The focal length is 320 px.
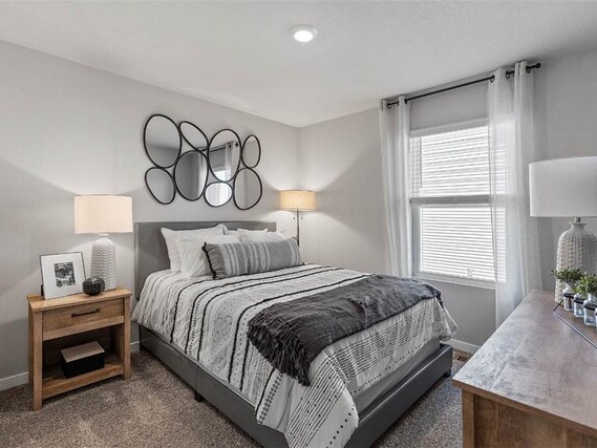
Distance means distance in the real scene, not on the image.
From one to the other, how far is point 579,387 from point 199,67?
9.84 ft

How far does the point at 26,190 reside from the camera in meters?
2.37

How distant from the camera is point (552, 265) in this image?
2.57 m

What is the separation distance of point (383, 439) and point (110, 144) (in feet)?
9.87

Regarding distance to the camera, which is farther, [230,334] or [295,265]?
[295,265]

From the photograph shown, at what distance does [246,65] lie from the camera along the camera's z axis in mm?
2645

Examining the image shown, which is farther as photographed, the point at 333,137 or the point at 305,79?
the point at 333,137

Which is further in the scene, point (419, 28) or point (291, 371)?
point (419, 28)

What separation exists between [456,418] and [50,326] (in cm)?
265

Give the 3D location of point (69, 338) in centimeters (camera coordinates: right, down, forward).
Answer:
(-178, 89, 249)

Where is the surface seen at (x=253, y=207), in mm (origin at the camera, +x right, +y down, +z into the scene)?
(-550, -205, 3903)

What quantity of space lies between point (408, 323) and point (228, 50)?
2.32m

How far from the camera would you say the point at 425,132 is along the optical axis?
3.23 metres

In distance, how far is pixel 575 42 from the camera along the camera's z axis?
2310 millimetres

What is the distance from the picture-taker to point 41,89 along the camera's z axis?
2.45 meters

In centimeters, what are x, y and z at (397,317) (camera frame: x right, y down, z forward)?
(60, 57, 193)

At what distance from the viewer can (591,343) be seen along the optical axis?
1.18 m

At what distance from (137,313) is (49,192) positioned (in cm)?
119

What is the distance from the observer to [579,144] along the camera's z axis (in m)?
2.43

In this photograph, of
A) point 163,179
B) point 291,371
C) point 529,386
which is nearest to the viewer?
point 529,386

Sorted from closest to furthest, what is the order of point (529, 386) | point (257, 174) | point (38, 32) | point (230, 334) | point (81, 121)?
point (529, 386), point (230, 334), point (38, 32), point (81, 121), point (257, 174)

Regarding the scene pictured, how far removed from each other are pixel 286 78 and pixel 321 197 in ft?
5.54

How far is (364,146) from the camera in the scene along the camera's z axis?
12.3 feet
